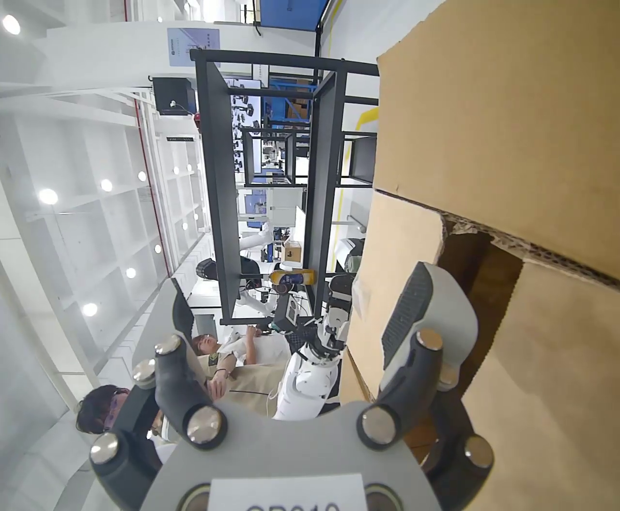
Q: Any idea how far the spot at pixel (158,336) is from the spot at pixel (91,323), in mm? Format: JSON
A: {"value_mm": 5269}
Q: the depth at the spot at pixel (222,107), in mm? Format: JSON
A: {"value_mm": 703}
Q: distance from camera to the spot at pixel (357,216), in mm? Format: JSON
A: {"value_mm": 2111}
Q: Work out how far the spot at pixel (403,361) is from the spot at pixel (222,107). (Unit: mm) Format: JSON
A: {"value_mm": 847}
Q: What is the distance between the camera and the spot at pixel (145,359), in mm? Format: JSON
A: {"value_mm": 79}
